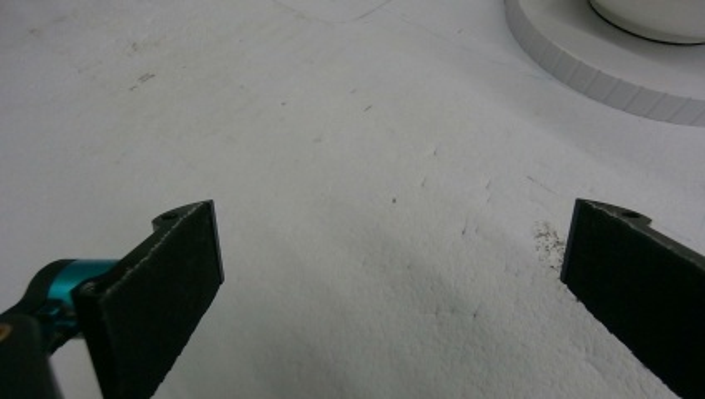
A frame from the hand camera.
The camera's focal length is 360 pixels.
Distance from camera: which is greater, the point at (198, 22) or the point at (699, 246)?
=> the point at (198, 22)
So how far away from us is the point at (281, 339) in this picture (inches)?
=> 4.9 inches
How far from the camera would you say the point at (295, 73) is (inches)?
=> 7.9 inches
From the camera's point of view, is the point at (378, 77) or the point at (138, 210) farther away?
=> the point at (378, 77)
